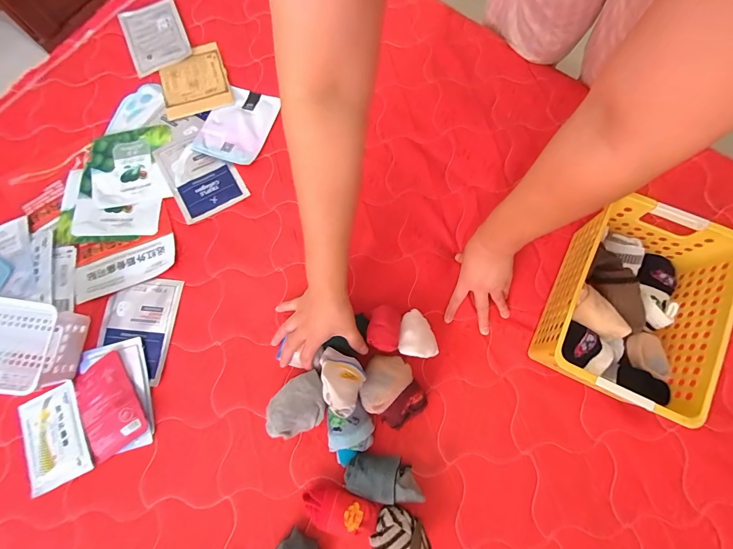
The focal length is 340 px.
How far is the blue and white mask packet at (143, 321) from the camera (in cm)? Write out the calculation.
Endpoints: (178, 280), (151, 386)
Physical size: about 17.8 cm
Size in the image = sqrt((178 - 151)^2 + (386 - 280)^2) = 109 px
Depth = focal length * physical size / size in the image = 340 * 17.8 / 109 = 55.5 cm
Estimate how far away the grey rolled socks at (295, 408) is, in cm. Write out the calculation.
Endpoints: (295, 376), (295, 435)
Physical size: about 8.6 cm
Size in the image = 435 - 376 = 59 px
Depth = focal length * physical size / size in the image = 340 * 8.6 / 59 = 49.6 cm
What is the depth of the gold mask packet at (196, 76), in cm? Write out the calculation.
Endpoints: (162, 92), (227, 73)
Physical size: about 13.2 cm
Size in the image = sqrt((227 - 162)^2 + (92 - 73)^2) = 68 px
Depth = focal length * physical size / size in the image = 340 * 13.2 / 68 = 66.0 cm
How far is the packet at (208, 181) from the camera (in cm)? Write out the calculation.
Endpoints: (179, 138), (216, 213)
Physical size: about 15.4 cm
Size in the image = sqrt((216 - 179)^2 + (213 - 138)^2) = 84 px
Depth = focal length * physical size / size in the image = 340 * 15.4 / 84 = 62.3 cm
